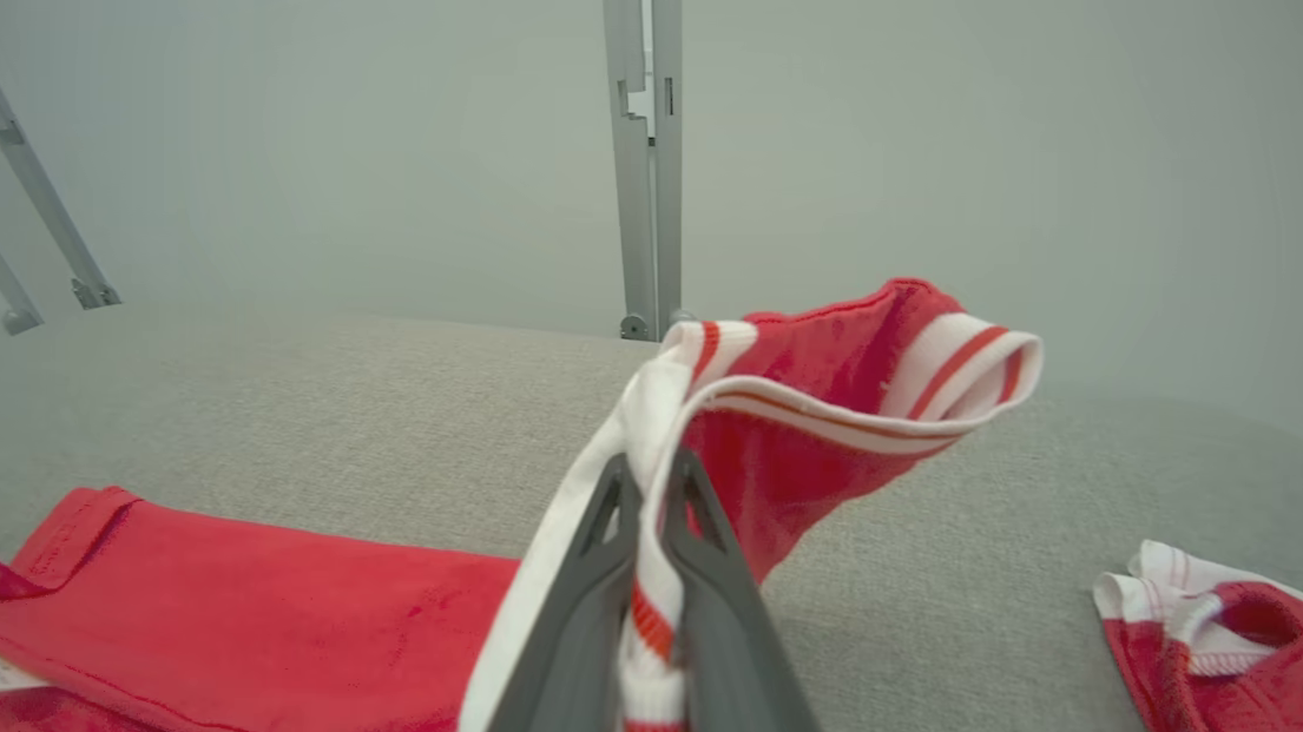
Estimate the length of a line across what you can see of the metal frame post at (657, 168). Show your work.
Real size ≈ 7.5 cm
Endpoints: (615, 170), (681, 168)
Apparent size = sqrt((681 - 615)^2 + (170 - 168)^2) = 66 px
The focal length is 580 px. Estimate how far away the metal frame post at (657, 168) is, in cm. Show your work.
Depth = focal length * real size / apparent size = 580 * 7.5 / 66 = 65.9 cm
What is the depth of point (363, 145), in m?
0.726
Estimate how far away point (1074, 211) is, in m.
0.557
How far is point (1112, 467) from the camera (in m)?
0.295
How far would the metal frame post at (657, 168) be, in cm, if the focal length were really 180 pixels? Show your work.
Depth = focal length * real size / apparent size = 180 * 7.5 / 66 = 20.5 cm
